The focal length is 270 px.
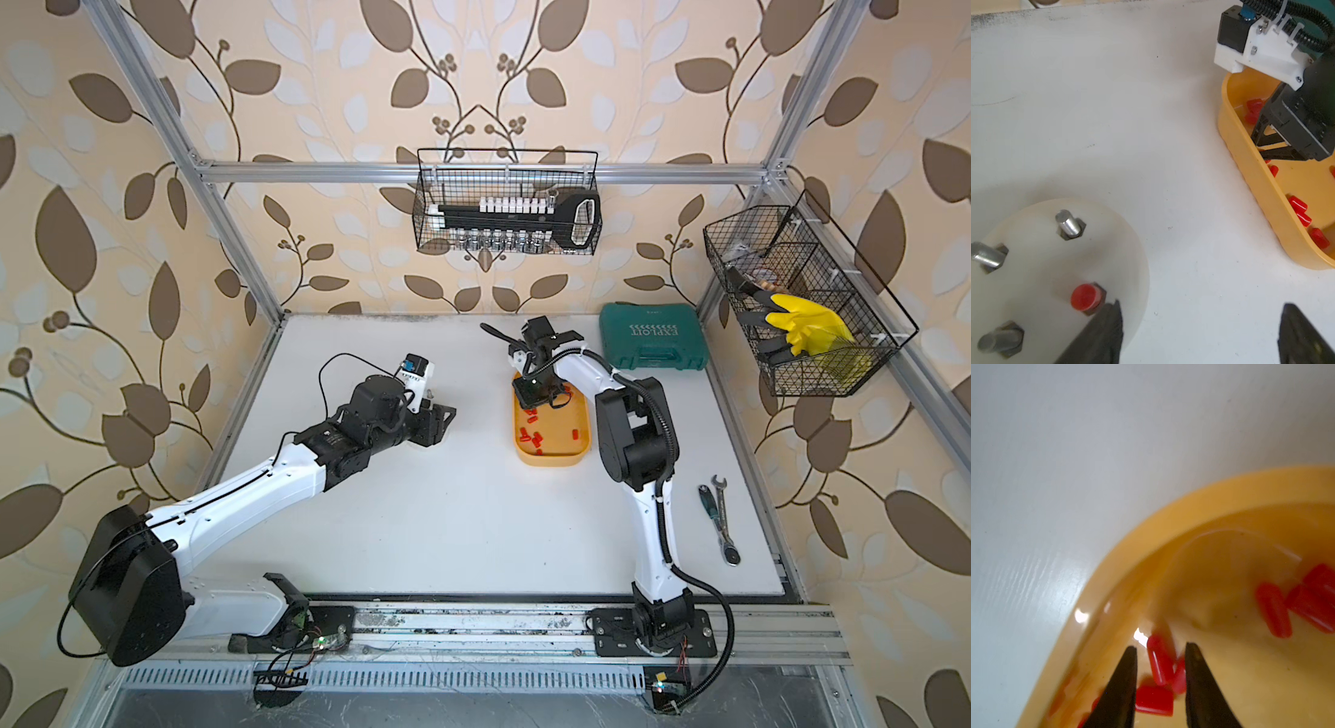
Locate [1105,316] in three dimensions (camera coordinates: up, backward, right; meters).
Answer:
(-0.040, -0.091, -0.014)

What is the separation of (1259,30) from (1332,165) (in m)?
0.204

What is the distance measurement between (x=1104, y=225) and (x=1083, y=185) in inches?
5.28

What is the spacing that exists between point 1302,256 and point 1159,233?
0.483ft

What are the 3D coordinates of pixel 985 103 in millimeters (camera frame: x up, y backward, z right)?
(84, -337, -184)

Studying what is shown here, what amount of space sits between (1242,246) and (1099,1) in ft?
1.376

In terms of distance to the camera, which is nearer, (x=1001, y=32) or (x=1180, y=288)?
(x=1180, y=288)

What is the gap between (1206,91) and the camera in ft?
1.197

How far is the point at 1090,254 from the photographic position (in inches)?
6.48

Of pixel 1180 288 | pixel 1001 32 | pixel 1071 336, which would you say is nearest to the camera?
pixel 1071 336

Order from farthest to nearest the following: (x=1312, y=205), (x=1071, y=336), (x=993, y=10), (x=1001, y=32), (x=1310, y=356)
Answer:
(x=993, y=10), (x=1001, y=32), (x=1312, y=205), (x=1071, y=336), (x=1310, y=356)

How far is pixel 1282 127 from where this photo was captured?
240mm

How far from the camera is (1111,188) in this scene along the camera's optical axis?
30.2cm

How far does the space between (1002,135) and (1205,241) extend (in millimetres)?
246

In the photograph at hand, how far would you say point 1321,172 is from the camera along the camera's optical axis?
1.049ft

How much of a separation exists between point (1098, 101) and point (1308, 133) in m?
0.248

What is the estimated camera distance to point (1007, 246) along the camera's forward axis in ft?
0.539

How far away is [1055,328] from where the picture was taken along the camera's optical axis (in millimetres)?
150

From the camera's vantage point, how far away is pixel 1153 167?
314 millimetres

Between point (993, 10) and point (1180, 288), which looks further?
point (993, 10)

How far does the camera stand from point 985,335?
14.0cm

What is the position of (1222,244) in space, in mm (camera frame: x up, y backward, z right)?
(-63, -282, 77)

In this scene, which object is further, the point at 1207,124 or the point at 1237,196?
the point at 1207,124
